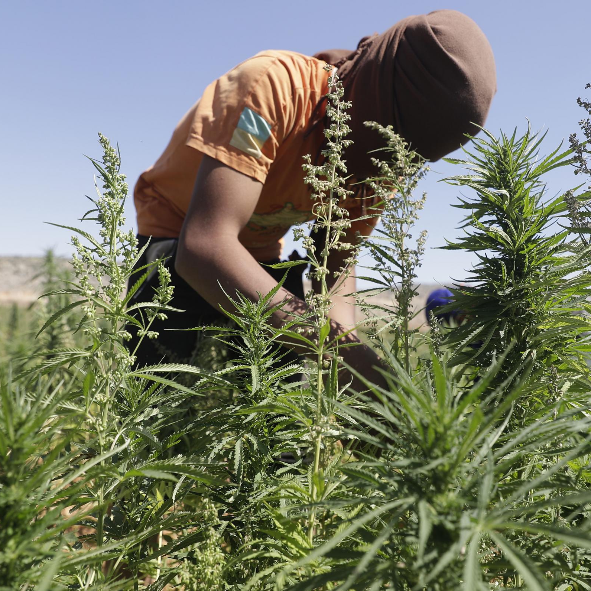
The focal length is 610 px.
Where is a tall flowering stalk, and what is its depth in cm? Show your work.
Pixel: (320, 269)
Edge pixels: (312, 533), (335, 72)
Size in pixels = √((335 − 312)² + (533 − 72)²) = 462 px
Actual size ≈ 49.7 cm
Distance from the camera = focal length × actual size ÷ size in pixels = 610 × 49.7 ÷ 462 = 65.6 cm
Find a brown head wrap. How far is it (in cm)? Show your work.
Pixel: (417, 84)
Edge pixels: (350, 123), (488, 44)
Size in pixels = √((488 − 350)² + (123 − 44)²) = 159 px
Actual size ≈ 25.7 cm
Distance from the camera = focal length × actual size ÷ size in pixels = 610 × 25.7 ÷ 159 = 98.6 cm
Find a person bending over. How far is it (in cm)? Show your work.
Pixel: (263, 169)
Edge pixels: (132, 339), (469, 19)
Size in pixels = √((469 − 132)² + (339 − 19)²) = 465 px
Actual size ≈ 75.3 cm
Distance from the camera = focal length × actual size ÷ size in pixels = 610 × 75.3 ÷ 465 = 98.8 cm
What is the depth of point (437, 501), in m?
0.446
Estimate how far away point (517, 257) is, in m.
0.641
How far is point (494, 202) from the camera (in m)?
0.652
